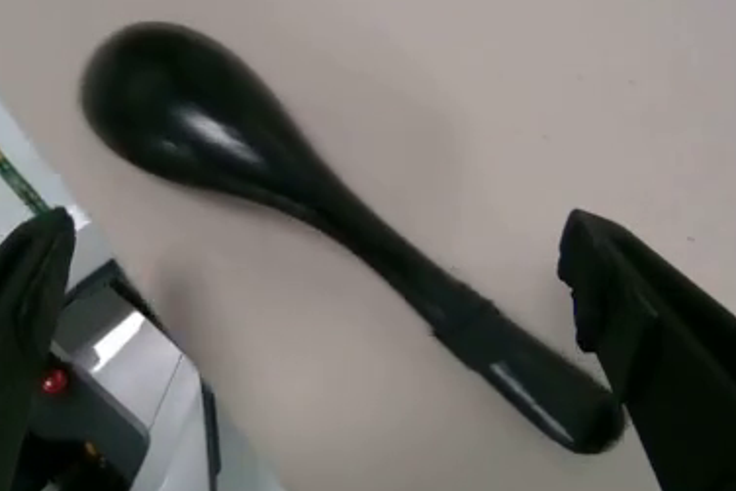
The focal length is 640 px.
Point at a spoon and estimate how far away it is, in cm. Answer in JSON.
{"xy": [339, 227], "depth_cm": 15.6}
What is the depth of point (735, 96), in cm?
18.9
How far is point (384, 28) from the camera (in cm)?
18.8
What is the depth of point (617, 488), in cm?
17.0
